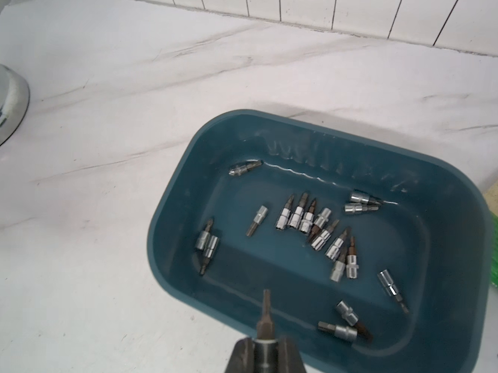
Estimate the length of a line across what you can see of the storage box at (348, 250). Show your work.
True size ≈ 24.8 cm
Edge pixels: (175, 169), (484, 314)
Apparent size = √((484 − 175)² + (314 − 169)²) = 341 px
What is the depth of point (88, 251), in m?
0.28
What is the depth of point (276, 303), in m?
0.24
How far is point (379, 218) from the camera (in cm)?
25.4
